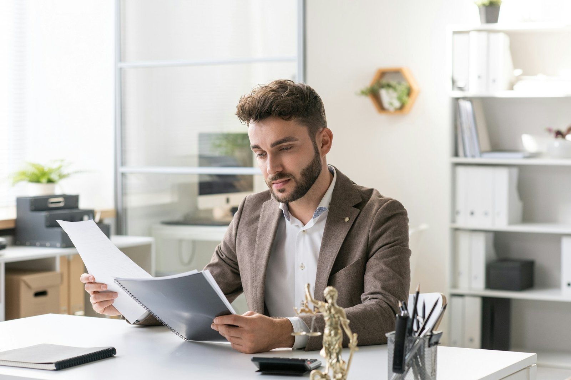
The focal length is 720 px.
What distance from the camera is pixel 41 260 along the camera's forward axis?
3953 millimetres

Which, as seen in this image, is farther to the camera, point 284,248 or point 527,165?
point 527,165

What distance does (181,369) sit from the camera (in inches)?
60.1

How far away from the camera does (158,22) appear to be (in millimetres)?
4945

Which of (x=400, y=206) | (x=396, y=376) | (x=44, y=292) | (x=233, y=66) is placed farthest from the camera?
(x=233, y=66)

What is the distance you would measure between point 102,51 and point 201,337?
3765 millimetres

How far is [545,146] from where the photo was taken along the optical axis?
13.3 ft

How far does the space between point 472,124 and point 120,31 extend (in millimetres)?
2567

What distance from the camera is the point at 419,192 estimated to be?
431 centimetres

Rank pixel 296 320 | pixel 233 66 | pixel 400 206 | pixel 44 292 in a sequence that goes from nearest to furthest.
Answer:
pixel 296 320 → pixel 400 206 → pixel 44 292 → pixel 233 66

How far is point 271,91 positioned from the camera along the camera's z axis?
1999 millimetres

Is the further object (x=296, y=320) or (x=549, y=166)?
(x=549, y=166)

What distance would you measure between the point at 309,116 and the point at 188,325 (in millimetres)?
696

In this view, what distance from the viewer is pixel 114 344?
5.82ft

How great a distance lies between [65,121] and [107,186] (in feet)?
1.79

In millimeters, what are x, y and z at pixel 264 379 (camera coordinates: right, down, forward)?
(-42, 378, 1436)

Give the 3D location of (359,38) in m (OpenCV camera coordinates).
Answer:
(0.45, -0.93, 4.41)

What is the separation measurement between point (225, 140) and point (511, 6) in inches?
76.6

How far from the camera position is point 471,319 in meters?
3.96

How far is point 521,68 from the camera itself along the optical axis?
13.4 feet

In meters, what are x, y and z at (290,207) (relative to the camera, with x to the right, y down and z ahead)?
(0.02, 0.05, 2.16)

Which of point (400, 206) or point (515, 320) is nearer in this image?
point (400, 206)

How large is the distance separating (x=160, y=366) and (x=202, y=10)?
3.62 meters
